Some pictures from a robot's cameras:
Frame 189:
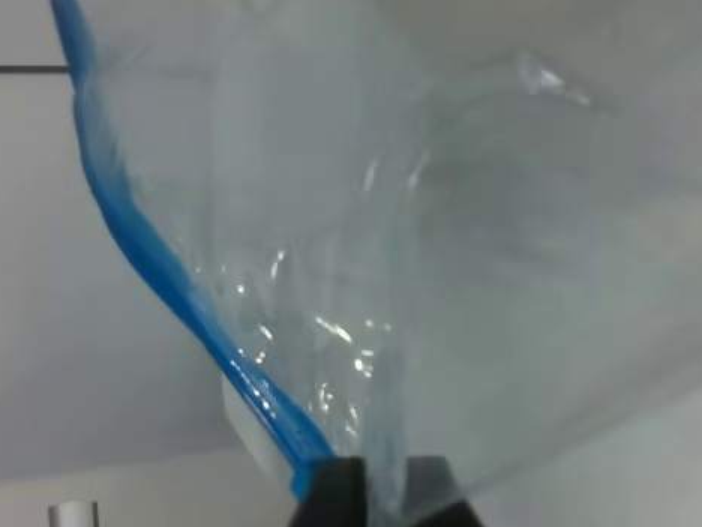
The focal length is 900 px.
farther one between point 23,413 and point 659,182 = Point 23,413.
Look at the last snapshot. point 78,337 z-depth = 774 mm.
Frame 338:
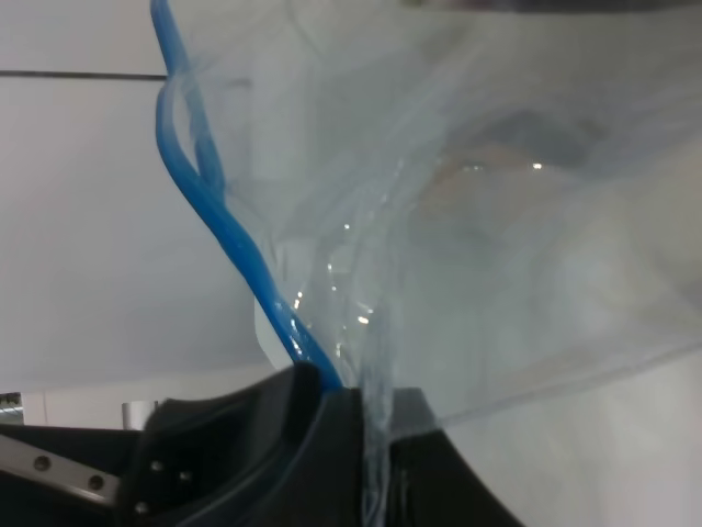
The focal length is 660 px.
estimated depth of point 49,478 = 89 mm.
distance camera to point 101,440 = 101 mm.
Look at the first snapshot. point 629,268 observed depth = 321 mm.
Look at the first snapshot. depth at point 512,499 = 410 mm.
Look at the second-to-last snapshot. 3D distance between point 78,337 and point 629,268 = 564 mm.
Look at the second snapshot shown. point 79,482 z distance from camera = 93 mm.
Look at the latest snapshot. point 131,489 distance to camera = 113 mm.
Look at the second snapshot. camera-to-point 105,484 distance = 102 mm.
